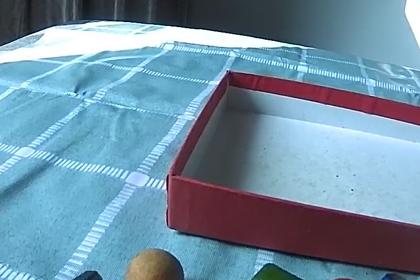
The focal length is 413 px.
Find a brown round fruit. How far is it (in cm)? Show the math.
Position in the image: (155, 268)
Endpoints: (126, 267), (183, 268)
Span in the image = √((183 − 126)² + (268 − 267)²) = 57 px
Physical span ≈ 2.3 cm
Depth = focal length × physical span ÷ span in the image = 413 × 2.3 ÷ 57 = 16.7 cm
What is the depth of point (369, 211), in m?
0.254
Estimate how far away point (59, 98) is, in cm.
34.6
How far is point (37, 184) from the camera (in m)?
0.234
